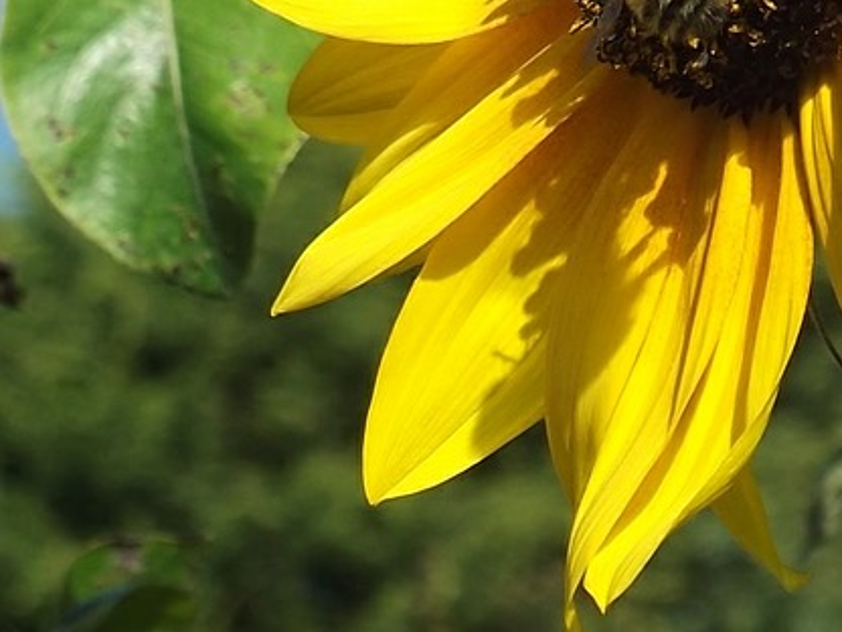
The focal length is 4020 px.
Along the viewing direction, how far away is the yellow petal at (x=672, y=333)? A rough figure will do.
around 39 centimetres

